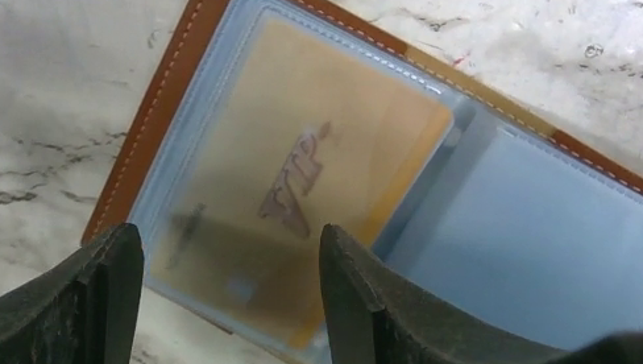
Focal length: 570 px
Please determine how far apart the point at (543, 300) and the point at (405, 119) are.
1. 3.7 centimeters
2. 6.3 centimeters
2
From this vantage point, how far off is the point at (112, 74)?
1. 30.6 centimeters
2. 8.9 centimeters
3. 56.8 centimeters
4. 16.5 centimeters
4
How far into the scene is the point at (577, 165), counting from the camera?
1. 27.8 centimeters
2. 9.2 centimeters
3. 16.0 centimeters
3
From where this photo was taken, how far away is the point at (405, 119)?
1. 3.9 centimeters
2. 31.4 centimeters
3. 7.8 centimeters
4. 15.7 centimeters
4
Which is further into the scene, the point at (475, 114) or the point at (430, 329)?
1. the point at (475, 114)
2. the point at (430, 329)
1
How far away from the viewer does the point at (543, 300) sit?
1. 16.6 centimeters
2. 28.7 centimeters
1
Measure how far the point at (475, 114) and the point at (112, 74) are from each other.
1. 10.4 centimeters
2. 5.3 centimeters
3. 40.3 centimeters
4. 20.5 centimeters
1
